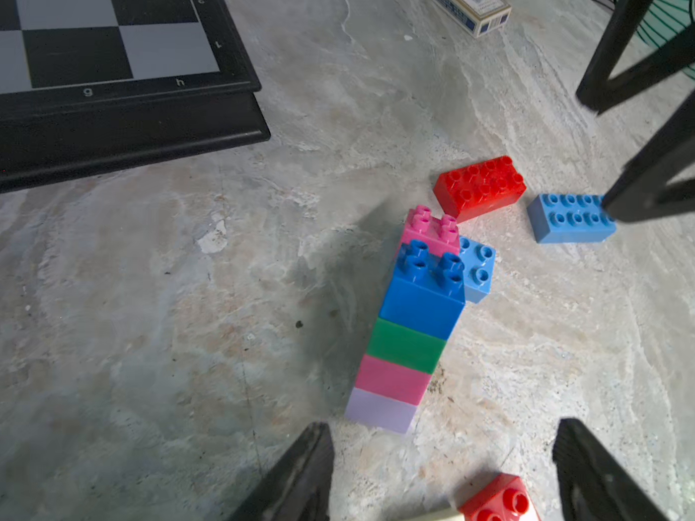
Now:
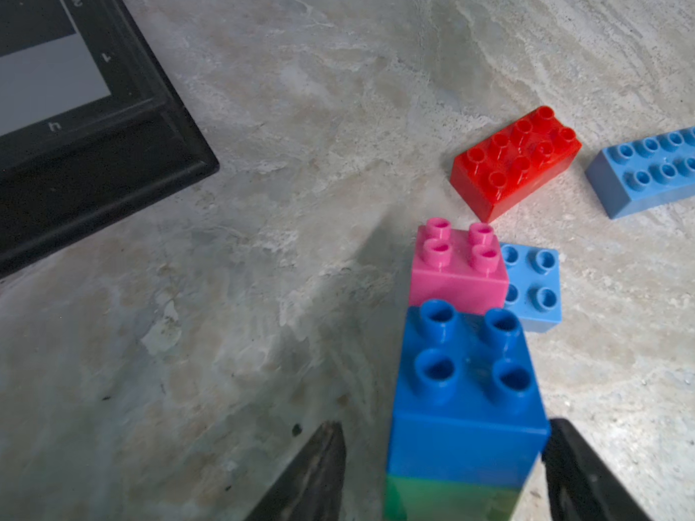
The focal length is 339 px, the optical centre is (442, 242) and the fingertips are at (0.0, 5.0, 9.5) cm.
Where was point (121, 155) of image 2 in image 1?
[213, 112]
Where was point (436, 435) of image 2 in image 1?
[411, 293]
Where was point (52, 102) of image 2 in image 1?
[178, 65]
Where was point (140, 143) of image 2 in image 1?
[228, 107]
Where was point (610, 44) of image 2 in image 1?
[564, 126]
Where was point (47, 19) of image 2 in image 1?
[179, 7]
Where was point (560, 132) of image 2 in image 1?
[513, 175]
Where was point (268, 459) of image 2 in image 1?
[277, 338]
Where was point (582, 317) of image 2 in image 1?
[504, 300]
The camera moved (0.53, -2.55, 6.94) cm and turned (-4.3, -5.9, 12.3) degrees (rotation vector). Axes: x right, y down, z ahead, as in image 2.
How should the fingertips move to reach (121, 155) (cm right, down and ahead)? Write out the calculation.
Same point in image 1: (213, 112)
Lens distortion: small
Corrected for the turn = (213, 112) rotated by (4.3, 5.9, -12.3) degrees = (232, 139)
Parallax in x = 232 − 121 = 111 px
Pixels from centre = 232 − 442 = -210 px
Depth = (focal length × move right − pixels from centre × move ahead) ÷ parallax = (339 × 0.53 − (-210) × 6.94) ÷ 111 = (179.67 − (-1457.4)) ÷ 111 = 1637.07 ÷ 111 = 14.7 cm
Right of the camera ≈ -14.0 cm
Down from the camera ≈ -3.6 cm
From the fingertips = (right, down, depth) − fingertips = (-14.0, -3.6, 14.7) − (0.0, 5.0, 9.5) = (-14.0, -8.6, 5.2) cm
Between the fingers? no
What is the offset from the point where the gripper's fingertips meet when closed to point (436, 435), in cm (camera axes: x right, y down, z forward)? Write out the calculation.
Same point in image 1: (411, 293)
Lens distortion: small
Corrected for the turn = (411, 293) rotated by (4.3, 5.9, -12.3) degrees = (455, 269)
Parallax in y = 269 − 435 = -166 px
Pixels from centre = 269 − 242 = 27 px
Depth = (focal length × move down − pixels from centre × move ahead) ÷ parallax = (339 × (-2.55) − 27 × 6.94) ÷ (-166) = (-864.45 − 187.38) ÷ (-166) = -1051.83 ÷ (-166) = 6.3 cm
Right of the camera ≈ -0.1 cm
Down from the camera ≈ 3.4 cm
From the fingertips = (right, down, depth) − fingertips = (-0.1, 3.4, 6.3) − (0.0, 5.0, 9.5) = (-0.1, -1.6, -3.2) cm
Between the fingers? no
